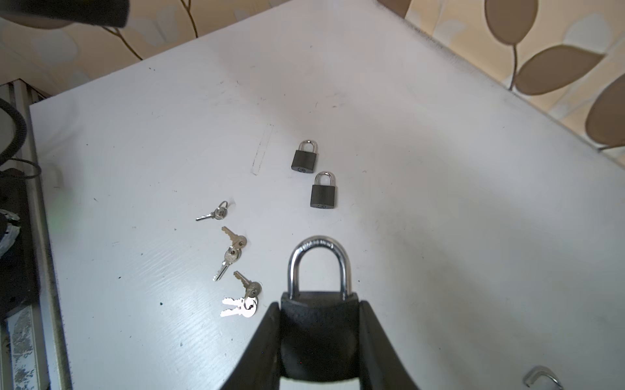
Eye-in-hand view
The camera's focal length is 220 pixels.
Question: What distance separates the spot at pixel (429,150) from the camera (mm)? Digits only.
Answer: 337

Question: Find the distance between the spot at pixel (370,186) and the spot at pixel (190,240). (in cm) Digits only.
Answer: 24.8

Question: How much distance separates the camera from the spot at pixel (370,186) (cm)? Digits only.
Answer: 31.2

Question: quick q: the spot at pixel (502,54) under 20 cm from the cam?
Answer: No

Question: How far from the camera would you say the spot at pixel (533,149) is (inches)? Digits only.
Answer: 13.4

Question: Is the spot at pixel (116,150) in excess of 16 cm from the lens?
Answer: Yes

